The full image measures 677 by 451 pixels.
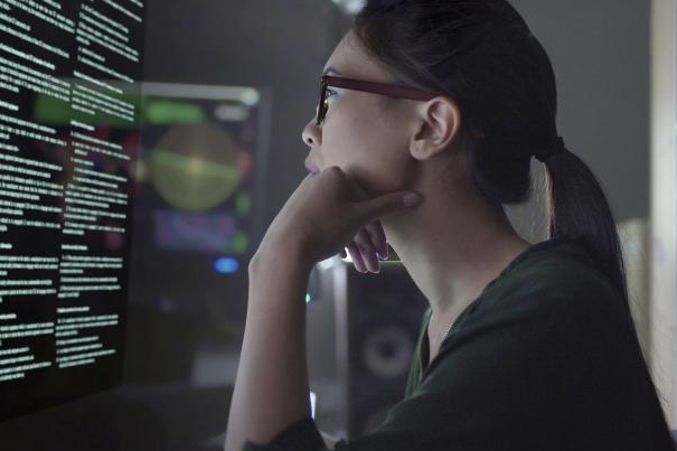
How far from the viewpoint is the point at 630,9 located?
87.3 inches

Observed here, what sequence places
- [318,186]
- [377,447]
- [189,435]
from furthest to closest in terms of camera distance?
[189,435] > [318,186] > [377,447]

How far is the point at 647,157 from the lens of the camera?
85.9 inches

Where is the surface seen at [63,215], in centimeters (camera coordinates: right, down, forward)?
(-44, -2, 100)

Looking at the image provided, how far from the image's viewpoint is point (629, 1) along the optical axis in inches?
87.4

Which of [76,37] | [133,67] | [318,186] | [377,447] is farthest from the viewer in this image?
[133,67]

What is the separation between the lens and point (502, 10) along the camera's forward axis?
80cm

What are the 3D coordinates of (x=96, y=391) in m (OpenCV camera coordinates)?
(-0.44, 0.30, 1.13)

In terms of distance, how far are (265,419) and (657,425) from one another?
1.44 feet

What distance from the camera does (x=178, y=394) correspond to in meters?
1.42

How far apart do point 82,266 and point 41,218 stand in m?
0.14

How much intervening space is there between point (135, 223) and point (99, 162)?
0.20m

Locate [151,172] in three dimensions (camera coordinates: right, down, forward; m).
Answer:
(-0.39, -0.11, 1.31)

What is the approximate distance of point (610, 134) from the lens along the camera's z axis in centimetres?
217

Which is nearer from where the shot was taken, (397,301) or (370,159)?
(370,159)

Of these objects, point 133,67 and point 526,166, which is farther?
point 133,67

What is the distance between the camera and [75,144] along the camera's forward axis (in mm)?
1032

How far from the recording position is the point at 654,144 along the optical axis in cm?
217

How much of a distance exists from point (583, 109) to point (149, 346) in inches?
62.3

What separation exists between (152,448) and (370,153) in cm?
89

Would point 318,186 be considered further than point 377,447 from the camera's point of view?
Yes

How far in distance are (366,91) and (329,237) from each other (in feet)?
0.71

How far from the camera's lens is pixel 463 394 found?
56 cm
